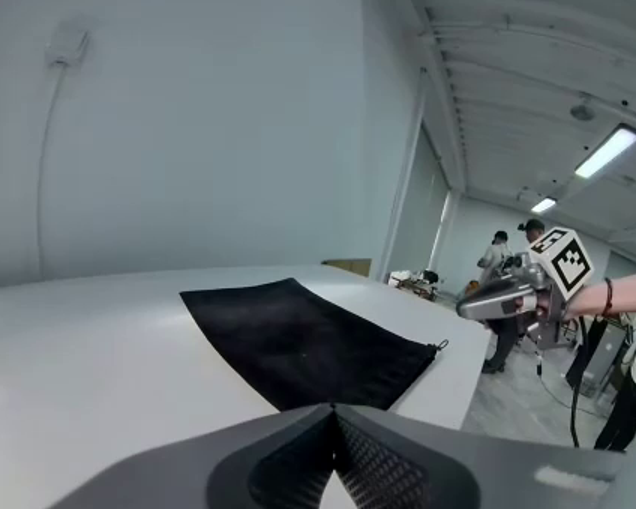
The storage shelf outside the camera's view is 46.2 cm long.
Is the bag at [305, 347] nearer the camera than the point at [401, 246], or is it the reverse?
bag at [305, 347]
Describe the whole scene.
A wrist or gripper camera looks across a white table in a white-walled room, with a piece of dark fabric lying flat on the tabletop. At the right, someone's arm reaches in beside a handheld device with a marker cube, and other people stand farther back. Bright lights hang from the ceiling.
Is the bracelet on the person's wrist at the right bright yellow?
No, it's dark.
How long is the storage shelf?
46.2 cm
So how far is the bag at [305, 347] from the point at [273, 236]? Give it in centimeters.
67
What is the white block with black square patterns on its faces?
It is a cube with printed visual markers, attached to a handheld device.
